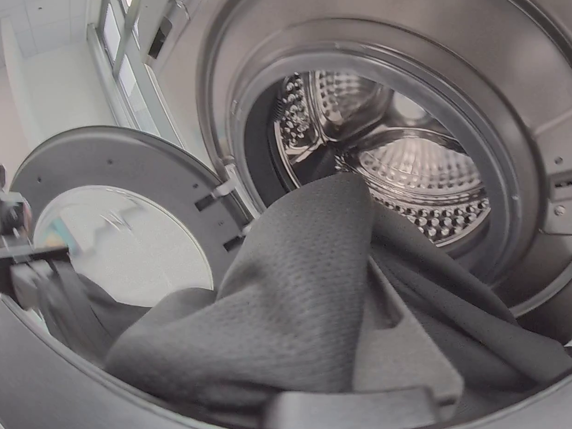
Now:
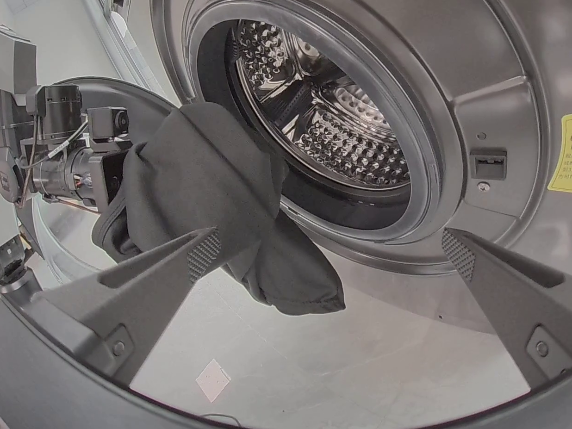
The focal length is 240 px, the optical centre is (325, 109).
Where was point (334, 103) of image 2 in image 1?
[358, 168]
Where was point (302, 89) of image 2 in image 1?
[328, 153]
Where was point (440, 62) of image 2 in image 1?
[519, 97]
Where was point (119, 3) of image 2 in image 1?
[153, 55]
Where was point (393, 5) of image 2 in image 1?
[478, 51]
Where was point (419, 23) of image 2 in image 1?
[501, 65]
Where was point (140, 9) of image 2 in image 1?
[183, 60]
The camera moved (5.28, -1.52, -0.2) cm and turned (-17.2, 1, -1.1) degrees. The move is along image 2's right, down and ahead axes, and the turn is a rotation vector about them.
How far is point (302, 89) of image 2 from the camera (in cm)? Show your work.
Match in image 1: (328, 153)
Lens distortion: small
Without the rotation = (328, 153) rotated by (17.2, -1, 1.1) degrees = (324, 80)
Shift in x = 324 - 302 = 22 px
Pixels from centre = 324 - 325 = -1 px
Depth = (focal length * move right - pixels from centre * move ahead) / shift = (240 * 5.28 - (-1) * (-0.2)) / 22 = (1267.2 - 0.2) / 22 = 1267 / 22 = 57.6 cm
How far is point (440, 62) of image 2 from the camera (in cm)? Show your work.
Match in image 1: (519, 97)
Lens distortion: too large to triangulate
Depth by eye ≈ 11.2 cm
